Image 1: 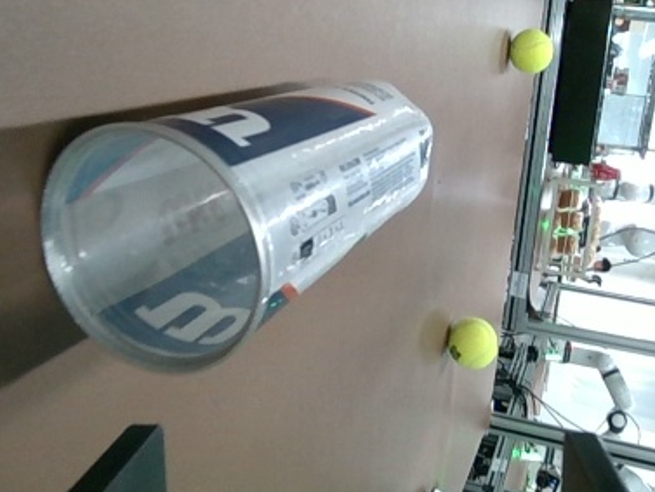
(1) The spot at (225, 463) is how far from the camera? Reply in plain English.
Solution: It's 35.2 centimeters away.
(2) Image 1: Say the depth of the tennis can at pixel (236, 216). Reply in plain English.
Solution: It's 21.3 centimeters away.
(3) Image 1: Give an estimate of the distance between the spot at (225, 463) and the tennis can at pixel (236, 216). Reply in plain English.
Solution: That's roughly 18.4 centimeters.
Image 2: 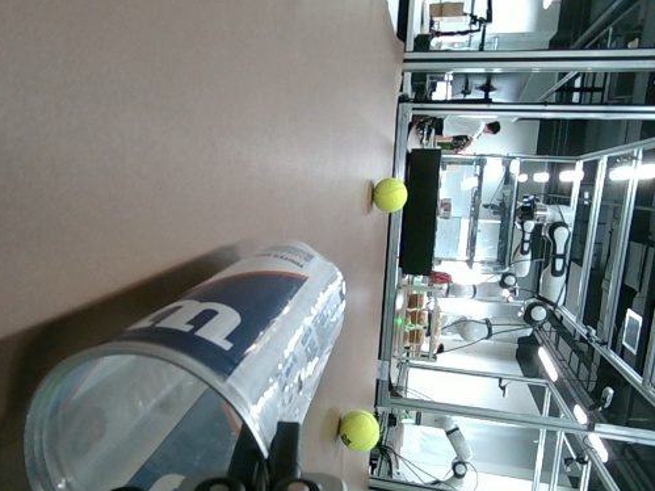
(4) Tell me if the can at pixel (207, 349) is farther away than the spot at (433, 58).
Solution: no
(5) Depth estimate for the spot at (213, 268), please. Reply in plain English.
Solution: Approximately 28.5 centimeters.
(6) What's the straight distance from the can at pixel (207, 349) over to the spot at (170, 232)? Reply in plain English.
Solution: approx 10.4 centimeters
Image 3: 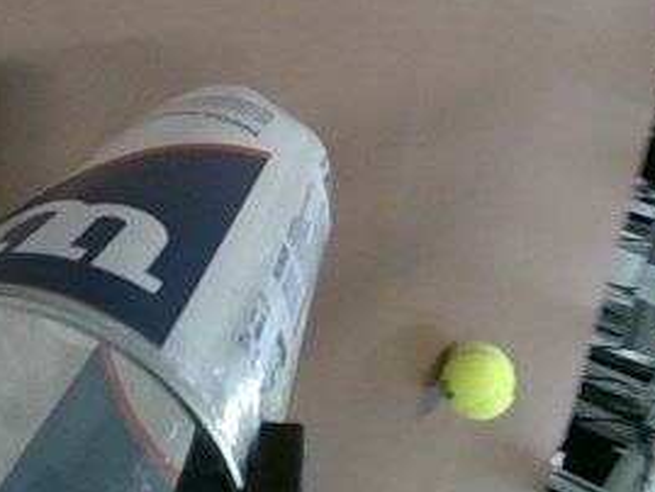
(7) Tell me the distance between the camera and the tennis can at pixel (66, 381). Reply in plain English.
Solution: It's about 21.2 centimeters away.
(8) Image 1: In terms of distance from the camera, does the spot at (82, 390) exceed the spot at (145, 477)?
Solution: yes
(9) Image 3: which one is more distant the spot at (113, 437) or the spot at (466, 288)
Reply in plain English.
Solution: It's the spot at (466, 288).
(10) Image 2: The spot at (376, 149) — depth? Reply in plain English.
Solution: Somewhere near 102.8 centimeters.
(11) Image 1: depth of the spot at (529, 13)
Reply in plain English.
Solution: 116.1 centimeters, roughly.
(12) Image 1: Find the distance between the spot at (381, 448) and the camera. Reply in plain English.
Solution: It's about 64.9 centimeters away.
